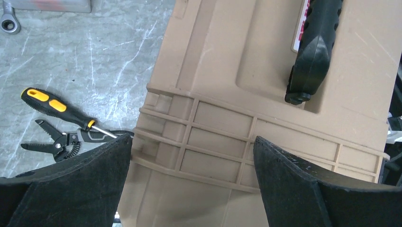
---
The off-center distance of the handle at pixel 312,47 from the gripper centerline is eighty-seven millimetres right.
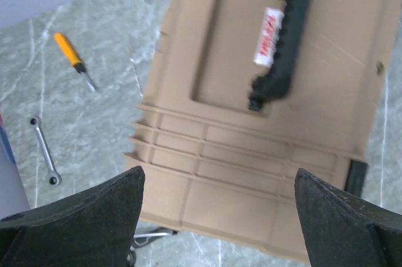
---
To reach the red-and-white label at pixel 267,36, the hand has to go right.
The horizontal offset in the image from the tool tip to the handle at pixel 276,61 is forty-two millimetres right.
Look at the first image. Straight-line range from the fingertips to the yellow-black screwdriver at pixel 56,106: two hundred fifty-three millimetres.
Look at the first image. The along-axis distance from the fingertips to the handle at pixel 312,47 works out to fifty millimetres.
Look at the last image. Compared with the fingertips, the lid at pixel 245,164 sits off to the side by twenty-one millimetres right.
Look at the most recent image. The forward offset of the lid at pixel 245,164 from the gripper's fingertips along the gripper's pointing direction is fifty-six millimetres.
